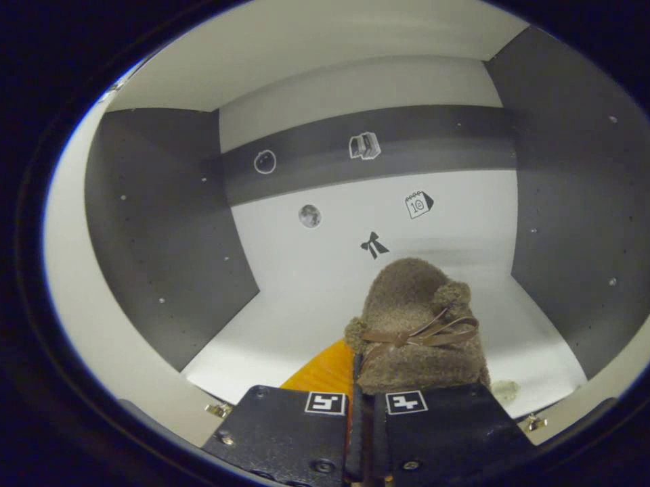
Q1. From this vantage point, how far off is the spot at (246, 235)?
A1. 15.4 in

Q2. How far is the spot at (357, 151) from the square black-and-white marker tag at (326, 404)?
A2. 12.9 in

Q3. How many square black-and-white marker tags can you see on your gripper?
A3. Two

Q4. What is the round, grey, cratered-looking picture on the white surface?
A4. A picture of the moon

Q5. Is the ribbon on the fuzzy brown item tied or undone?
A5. The ribbon is tied in a bow.

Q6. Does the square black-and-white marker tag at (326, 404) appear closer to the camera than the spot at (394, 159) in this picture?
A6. yes

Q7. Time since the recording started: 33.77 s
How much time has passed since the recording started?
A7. 33.77 s have passed since the recording started.

